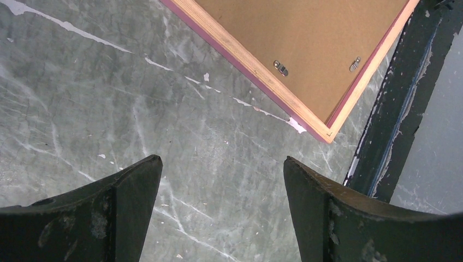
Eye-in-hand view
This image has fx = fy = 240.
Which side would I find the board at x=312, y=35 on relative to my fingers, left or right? From what I can see, right.
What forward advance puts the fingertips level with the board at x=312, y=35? Around 18.4 centimeters forward.
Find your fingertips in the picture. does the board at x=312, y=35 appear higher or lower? The board at x=312, y=35 is higher in the picture.
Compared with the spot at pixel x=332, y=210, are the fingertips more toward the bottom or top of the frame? The fingertips are closer to the top edge than the spot at pixel x=332, y=210.
